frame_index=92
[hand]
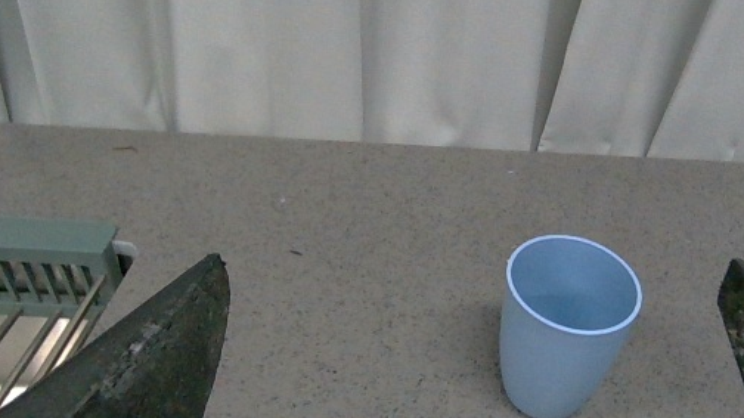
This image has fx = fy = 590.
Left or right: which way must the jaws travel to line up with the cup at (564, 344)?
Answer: Right.
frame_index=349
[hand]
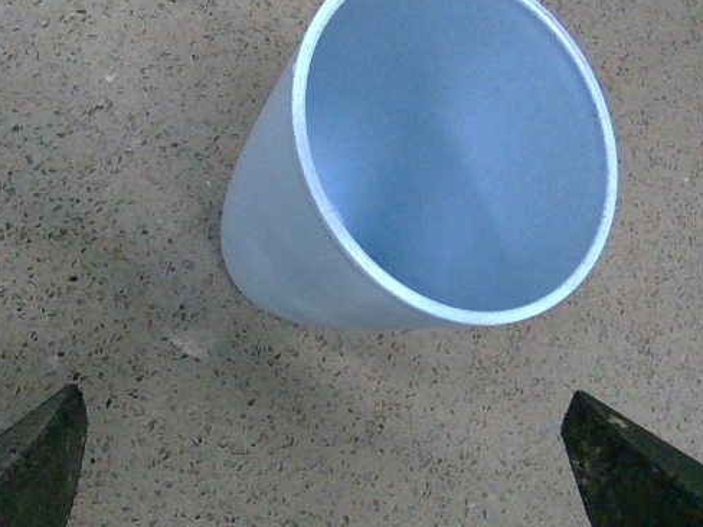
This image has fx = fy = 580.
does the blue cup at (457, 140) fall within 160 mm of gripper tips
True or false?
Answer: True.
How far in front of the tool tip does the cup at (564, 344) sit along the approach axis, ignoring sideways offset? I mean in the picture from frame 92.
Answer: ~152 mm.
